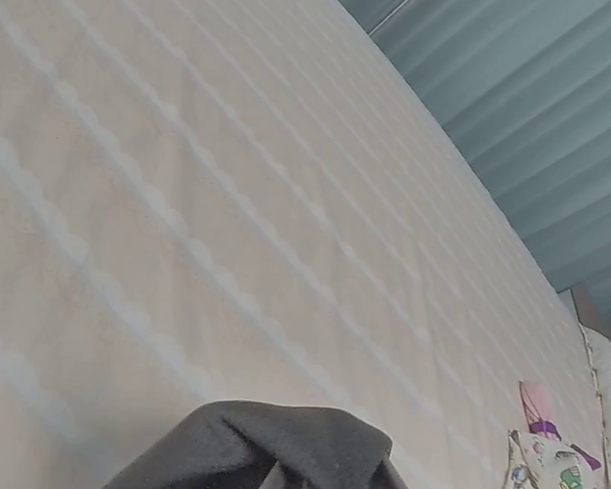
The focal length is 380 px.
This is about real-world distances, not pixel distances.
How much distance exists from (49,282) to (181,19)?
36.6 cm

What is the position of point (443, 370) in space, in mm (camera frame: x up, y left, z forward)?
(-157, -170, 448)

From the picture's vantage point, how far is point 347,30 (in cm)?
87.9

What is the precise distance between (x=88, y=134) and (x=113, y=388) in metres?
0.189

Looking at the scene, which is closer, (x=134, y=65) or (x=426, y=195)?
(x=134, y=65)

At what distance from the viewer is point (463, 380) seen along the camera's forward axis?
470 mm

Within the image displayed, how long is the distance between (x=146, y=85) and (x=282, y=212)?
180mm

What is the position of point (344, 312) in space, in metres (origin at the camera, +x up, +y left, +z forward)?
(-0.068, -0.039, 0.379)

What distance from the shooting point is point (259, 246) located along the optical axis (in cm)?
34.2

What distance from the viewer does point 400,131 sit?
0.756 m

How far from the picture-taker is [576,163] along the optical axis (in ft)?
3.950

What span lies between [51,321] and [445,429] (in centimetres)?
39.9

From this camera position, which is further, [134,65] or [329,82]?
[329,82]

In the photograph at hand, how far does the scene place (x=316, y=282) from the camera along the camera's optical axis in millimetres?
373

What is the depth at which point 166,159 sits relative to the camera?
0.316 m

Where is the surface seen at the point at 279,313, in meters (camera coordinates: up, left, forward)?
(-0.058, 0.022, 0.323)

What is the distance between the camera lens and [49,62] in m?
0.272

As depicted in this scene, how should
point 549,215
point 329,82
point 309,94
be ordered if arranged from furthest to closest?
point 549,215 > point 329,82 > point 309,94

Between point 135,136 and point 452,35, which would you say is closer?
point 135,136

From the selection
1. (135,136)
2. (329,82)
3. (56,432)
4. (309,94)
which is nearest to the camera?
(56,432)

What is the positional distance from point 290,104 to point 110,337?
384 millimetres

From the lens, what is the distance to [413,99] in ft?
3.188

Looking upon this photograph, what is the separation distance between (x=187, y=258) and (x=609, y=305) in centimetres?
186.1
